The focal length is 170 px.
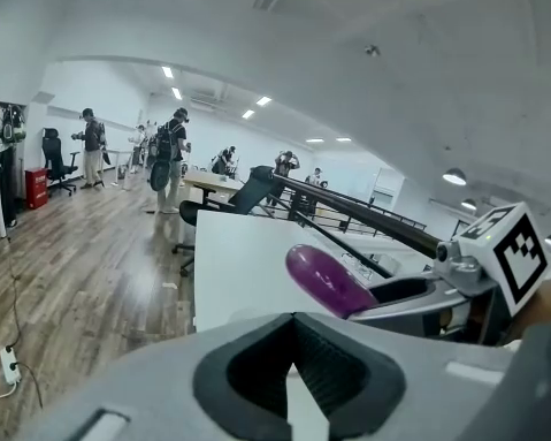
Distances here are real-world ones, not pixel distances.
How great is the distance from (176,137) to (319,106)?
2.337 meters

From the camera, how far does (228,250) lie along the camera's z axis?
22.76 inches

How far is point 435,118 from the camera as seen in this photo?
2250mm

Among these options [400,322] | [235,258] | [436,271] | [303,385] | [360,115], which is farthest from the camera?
[360,115]

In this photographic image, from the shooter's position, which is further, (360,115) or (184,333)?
(360,115)

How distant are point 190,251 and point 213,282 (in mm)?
1636

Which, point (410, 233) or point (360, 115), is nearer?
point (410, 233)

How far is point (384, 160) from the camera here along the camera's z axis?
3863 mm

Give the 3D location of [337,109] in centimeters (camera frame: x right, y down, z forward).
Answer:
(106.4, -199.1, 270.8)

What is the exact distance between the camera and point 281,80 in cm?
223.5

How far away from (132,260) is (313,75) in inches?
129.62

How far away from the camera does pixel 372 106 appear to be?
255.2 cm

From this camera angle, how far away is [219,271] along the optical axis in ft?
1.503

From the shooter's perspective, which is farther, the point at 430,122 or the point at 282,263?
the point at 430,122

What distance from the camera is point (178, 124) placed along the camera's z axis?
226.5cm

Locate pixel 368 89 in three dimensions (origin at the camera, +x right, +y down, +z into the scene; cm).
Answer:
(147.1, -219.5, 225.5)

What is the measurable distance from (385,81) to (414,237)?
2961mm

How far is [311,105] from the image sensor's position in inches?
104.18

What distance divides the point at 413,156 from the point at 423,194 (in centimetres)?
292.1

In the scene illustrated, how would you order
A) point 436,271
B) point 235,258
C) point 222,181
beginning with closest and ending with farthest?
point 436,271 → point 235,258 → point 222,181

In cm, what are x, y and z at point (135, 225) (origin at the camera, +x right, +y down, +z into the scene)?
(-185.0, 3.8, 198.7)

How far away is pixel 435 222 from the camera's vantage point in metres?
5.592

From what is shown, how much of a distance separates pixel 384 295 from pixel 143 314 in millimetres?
1399
